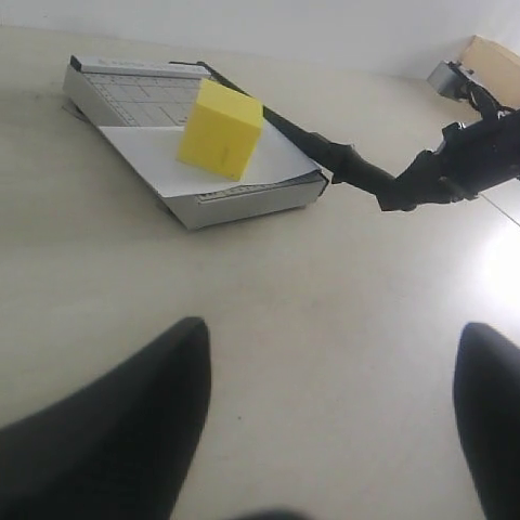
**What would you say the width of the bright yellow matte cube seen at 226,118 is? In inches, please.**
around 2.4 in

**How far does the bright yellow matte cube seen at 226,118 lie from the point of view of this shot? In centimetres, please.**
around 45.2 cm

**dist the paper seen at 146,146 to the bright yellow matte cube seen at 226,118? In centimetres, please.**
around 7.9 cm

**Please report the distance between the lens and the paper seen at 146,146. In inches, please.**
around 18.5 in

